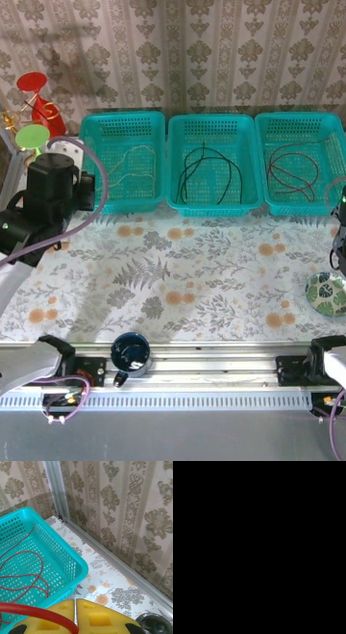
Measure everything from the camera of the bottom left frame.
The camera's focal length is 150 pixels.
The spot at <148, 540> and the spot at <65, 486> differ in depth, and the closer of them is the spot at <148, 540>.
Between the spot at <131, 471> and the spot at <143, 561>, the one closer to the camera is the spot at <131, 471>.
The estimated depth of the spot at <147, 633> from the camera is 235 mm.
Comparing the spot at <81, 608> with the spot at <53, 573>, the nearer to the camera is the spot at <81, 608>.
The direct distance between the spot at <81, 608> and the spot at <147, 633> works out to 207 mm.
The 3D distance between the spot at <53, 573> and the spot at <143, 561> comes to 252 mm.
